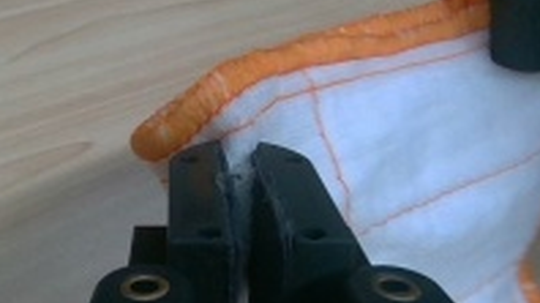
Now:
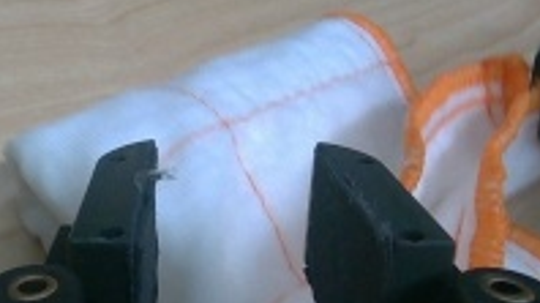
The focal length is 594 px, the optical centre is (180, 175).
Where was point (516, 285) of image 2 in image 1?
on the gripper
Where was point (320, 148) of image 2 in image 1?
on the gripper
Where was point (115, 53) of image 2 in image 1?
out of view
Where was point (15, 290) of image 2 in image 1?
on the gripper
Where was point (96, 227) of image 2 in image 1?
on the gripper
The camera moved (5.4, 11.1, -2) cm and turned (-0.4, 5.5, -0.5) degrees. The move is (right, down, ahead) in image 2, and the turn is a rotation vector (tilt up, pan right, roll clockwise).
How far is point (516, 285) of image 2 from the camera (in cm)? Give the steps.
Same point in image 1: it moves with the camera, so can't triangulate
Estimated depth ≈ 7.0 cm
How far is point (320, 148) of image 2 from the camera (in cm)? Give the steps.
Same point in image 1: it moves with the camera, so can't triangulate
Estimated depth ≈ 10.1 cm
